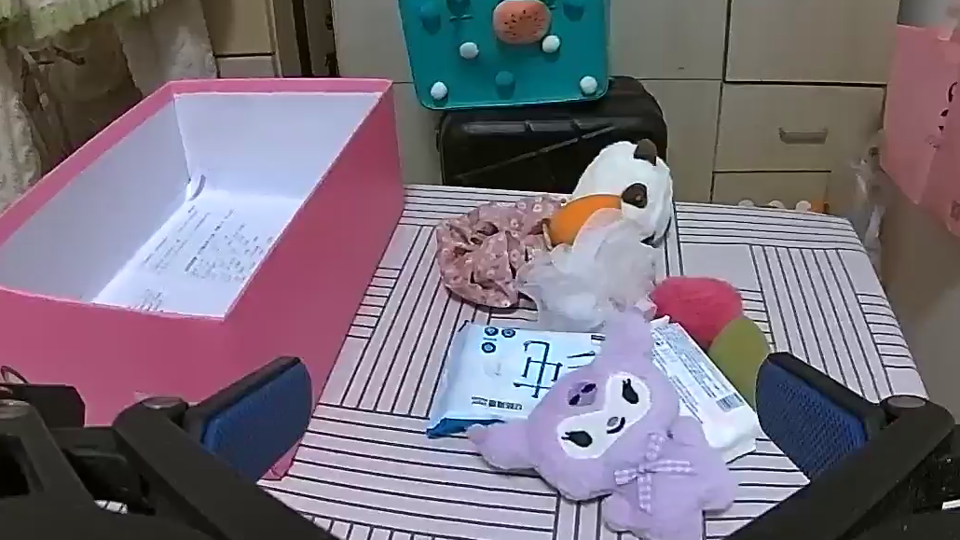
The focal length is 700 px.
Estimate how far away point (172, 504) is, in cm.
6.6
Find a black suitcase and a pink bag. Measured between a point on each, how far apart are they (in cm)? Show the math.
Black suitcase: pixel (498, 145), depth ≈ 105.7 cm
Pink bag: pixel (953, 74), depth ≈ 87.7 cm
Gap across the image ≈ 68.1 cm
Depth gap = 105.7 − 87.7 = 18.0 cm
Total distance = √(gap across the image² + depth gap²) = √(68.1² + 18.0²) = 70.4 cm
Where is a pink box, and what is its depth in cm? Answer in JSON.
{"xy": [218, 234], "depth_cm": 52.2}
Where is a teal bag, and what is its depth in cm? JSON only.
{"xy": [519, 32], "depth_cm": 97.7}
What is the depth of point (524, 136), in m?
1.052
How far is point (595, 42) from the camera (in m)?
1.018
